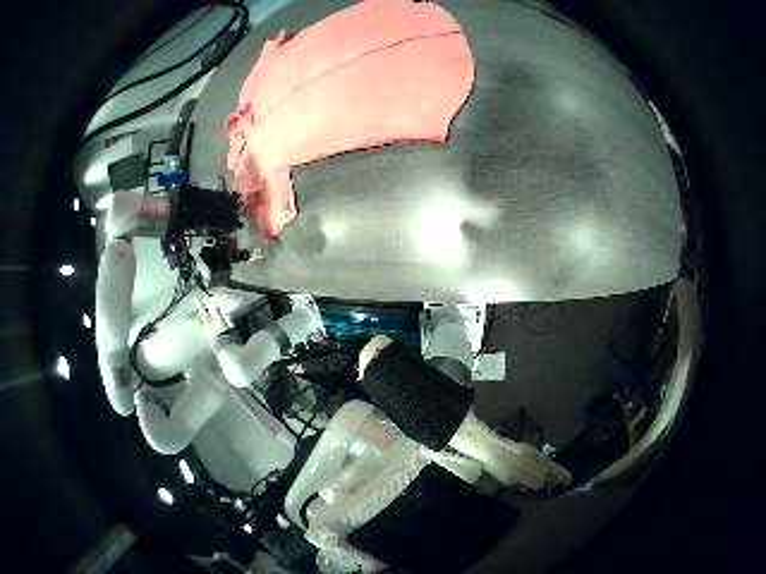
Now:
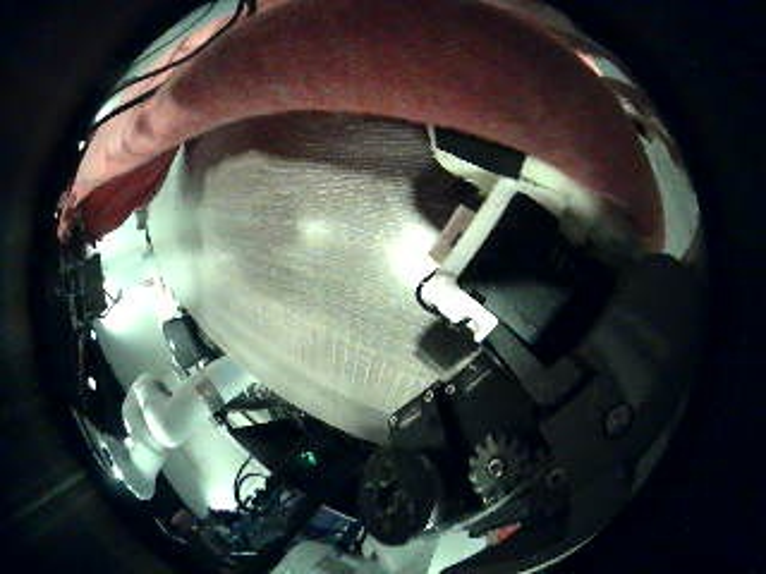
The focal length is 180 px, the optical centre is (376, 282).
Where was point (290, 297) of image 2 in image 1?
[343, 213]
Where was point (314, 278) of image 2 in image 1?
[353, 198]
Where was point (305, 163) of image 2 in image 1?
[341, 157]
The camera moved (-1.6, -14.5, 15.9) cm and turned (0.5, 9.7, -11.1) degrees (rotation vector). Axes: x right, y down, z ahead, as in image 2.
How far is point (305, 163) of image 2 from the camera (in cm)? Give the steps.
Same point in image 1: (341, 157)
Lens distortion: too large to triangulate
Depth ≈ 9.9 cm
